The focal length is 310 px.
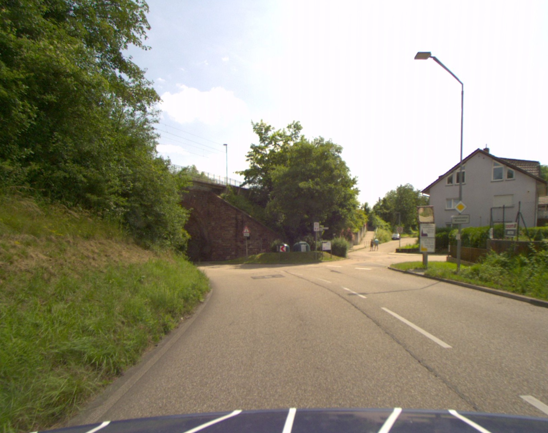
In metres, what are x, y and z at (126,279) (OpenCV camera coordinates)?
(-3.38, 1.48, 7.31)

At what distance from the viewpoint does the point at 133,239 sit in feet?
40.3

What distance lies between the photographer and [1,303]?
4.06 m

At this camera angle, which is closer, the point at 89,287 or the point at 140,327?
the point at 140,327

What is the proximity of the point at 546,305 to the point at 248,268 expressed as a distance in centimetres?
2146

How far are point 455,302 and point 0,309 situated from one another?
8.99 meters

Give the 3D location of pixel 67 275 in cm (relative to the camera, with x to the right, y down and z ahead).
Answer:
(-375, 111, 586)

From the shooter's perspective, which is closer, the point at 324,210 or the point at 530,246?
the point at 530,246

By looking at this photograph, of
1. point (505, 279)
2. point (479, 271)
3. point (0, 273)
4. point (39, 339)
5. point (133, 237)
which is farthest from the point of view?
point (133, 237)

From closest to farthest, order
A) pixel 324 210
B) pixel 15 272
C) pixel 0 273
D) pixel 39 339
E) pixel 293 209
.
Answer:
pixel 39 339 < pixel 0 273 < pixel 15 272 < pixel 293 209 < pixel 324 210

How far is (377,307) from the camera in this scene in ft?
24.5

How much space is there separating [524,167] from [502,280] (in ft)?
92.7

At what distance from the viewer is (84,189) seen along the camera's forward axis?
29.5 ft

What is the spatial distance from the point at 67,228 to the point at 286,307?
557 cm

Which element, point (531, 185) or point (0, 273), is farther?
point (531, 185)

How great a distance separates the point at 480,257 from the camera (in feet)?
38.5

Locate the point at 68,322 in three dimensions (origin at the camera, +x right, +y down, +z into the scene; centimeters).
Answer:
(-286, 150, 440)

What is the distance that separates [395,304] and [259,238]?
94.5 ft

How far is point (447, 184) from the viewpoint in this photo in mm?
35438

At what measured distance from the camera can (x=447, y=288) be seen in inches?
389

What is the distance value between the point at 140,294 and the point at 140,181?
6.50 m

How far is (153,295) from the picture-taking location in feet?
22.6

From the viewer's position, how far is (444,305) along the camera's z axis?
7211 mm
